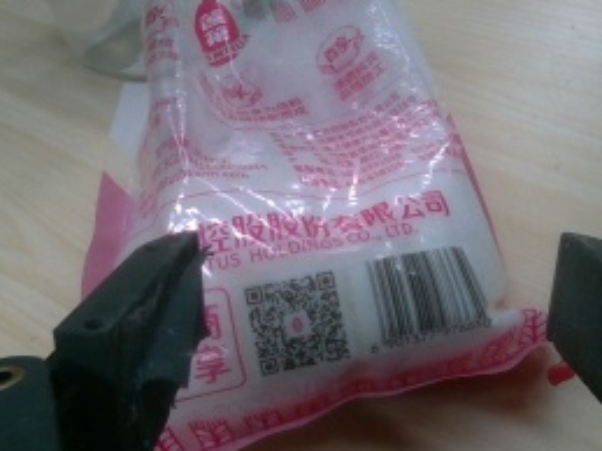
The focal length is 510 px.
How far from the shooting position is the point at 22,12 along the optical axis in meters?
0.36

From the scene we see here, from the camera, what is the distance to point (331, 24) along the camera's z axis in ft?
0.62

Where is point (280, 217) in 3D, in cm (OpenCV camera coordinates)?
(-0.5, -0.2, 13.2)

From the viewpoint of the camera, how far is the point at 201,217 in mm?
116

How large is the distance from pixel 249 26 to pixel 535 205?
5.18 inches

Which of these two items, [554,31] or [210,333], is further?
[554,31]

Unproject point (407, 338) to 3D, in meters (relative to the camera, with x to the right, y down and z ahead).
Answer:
(0.026, 0.027, 0.119)

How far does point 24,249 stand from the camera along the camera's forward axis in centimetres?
20.6

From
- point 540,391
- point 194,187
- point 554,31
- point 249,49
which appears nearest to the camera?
point 194,187

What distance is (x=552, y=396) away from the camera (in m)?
0.15

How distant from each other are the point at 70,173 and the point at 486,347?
195 millimetres

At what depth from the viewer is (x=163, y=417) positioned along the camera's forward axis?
79mm

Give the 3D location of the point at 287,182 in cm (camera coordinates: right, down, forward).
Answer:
(-0.4, -1.2, 14.1)

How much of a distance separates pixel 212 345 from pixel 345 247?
4.0 centimetres

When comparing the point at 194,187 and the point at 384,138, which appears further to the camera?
the point at 384,138

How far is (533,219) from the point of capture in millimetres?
189

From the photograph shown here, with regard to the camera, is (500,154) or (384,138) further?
(500,154)

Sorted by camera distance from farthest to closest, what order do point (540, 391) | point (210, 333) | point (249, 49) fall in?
point (249, 49) > point (540, 391) > point (210, 333)

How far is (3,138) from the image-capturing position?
25.9cm

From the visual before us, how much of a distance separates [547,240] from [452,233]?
0.08m

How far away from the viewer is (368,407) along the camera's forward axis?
150mm

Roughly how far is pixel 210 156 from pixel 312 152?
0.03m

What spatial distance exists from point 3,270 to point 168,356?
0.15 meters
